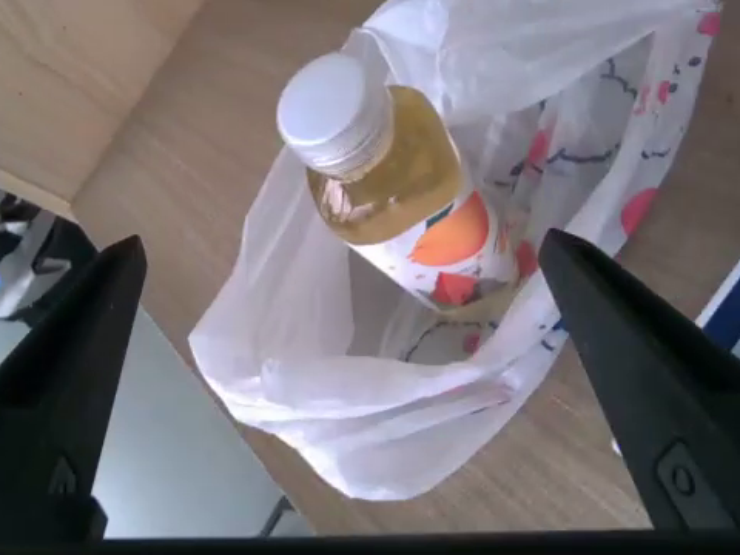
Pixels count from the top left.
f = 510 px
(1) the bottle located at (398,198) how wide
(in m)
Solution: 0.060m.
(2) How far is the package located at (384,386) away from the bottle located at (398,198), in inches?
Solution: 4.0in.
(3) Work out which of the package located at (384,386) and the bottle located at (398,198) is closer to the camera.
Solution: The bottle.
